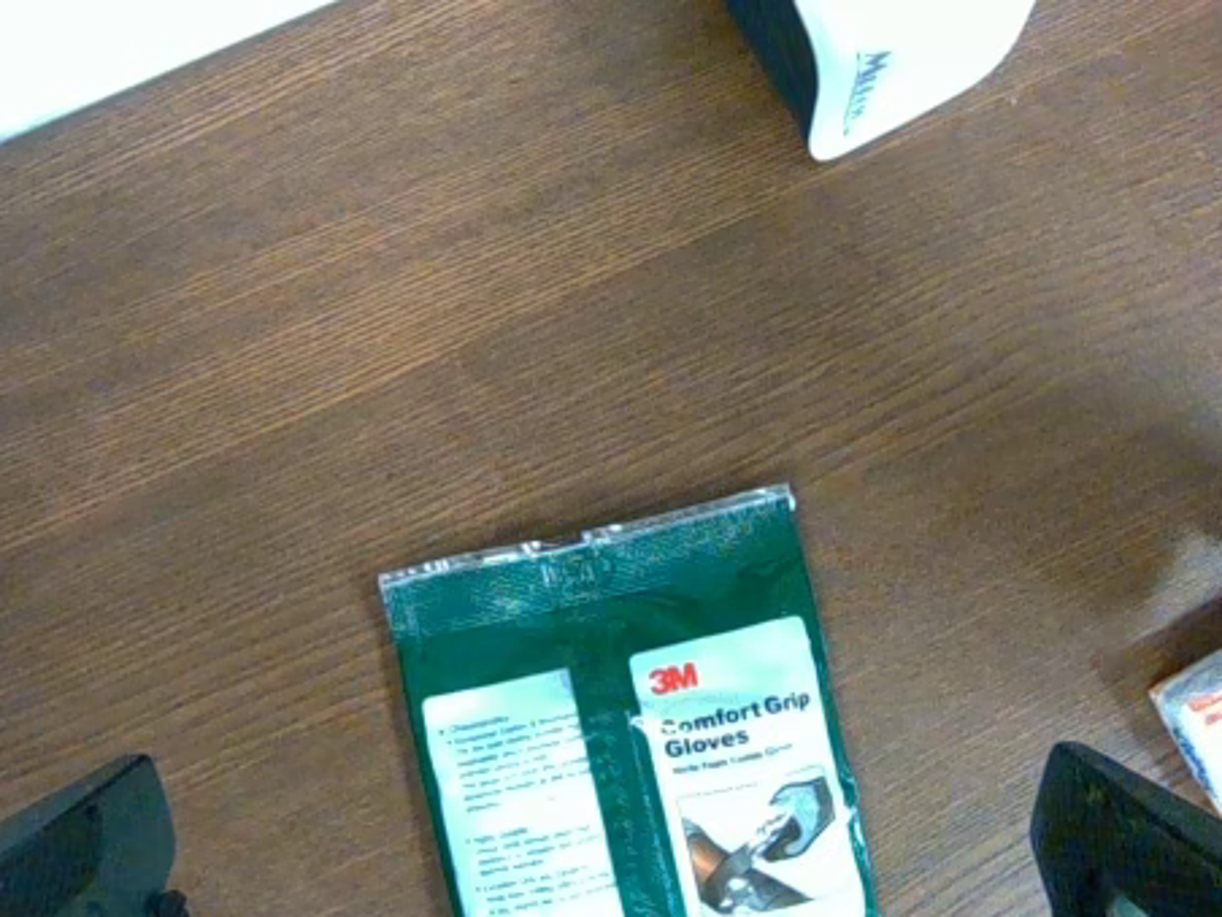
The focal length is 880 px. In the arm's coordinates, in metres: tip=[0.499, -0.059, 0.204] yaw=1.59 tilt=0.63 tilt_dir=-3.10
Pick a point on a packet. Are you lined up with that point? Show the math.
Packet: pixel (639, 774)
Spot straight below the gripper: (616, 694)
Error right in the image ≈ 0.008 m
Error up in the image ≈ -0.025 m
Image right, in the arm's axes = (cos(yaw), sin(yaw)) = (cos(1.59), sin(1.59)) = (-0.019, 1.000)
Image up, in the arm's axes = (-sin(yaw), cos(yaw)) = (-1.000, -0.019)
Move = error right * image right + error up * image up = 0.008 * (-0.019, 1.000) + (-0.025) * (-1.000, -0.019) = (0.025, 0.008) m
New position = tip + move = (0.499, -0.059) + (0.025, 0.008) = (0.524, -0.051) m
Distance to move = sqrt(0.025^2 + 0.008^2) = 0.026 m
Lined up (within 0.02 m)? 0.026 >= 0.02, so no
